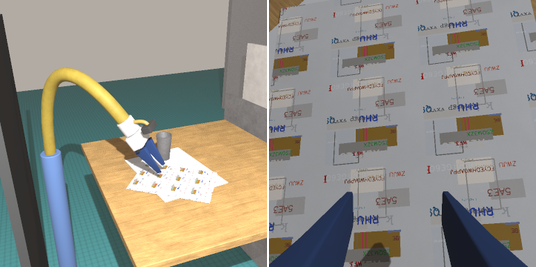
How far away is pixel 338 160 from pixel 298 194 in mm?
35

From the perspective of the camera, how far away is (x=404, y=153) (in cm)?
22.4

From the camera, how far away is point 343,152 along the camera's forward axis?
23.3cm

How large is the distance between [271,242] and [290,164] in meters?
0.05

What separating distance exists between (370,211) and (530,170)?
10.5 cm

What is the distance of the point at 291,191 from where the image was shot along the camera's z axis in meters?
0.23

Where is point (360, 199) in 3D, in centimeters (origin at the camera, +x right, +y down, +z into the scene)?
(-2.8, 4.4, 21.7)

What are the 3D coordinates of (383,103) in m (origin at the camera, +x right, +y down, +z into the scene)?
(-0.014, -0.022, 0.241)

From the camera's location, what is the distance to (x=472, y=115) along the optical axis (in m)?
0.22

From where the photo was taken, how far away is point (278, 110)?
257mm

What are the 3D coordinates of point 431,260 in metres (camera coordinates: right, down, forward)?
(0.017, 0.076, 0.195)

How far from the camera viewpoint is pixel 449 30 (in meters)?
0.25

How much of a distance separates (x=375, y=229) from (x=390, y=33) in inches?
5.96

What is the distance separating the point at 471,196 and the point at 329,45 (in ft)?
0.55

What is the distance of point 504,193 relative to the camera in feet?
0.66

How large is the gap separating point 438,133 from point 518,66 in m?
0.08

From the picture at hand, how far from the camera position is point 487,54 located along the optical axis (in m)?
0.24

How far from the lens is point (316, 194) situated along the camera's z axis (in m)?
0.23
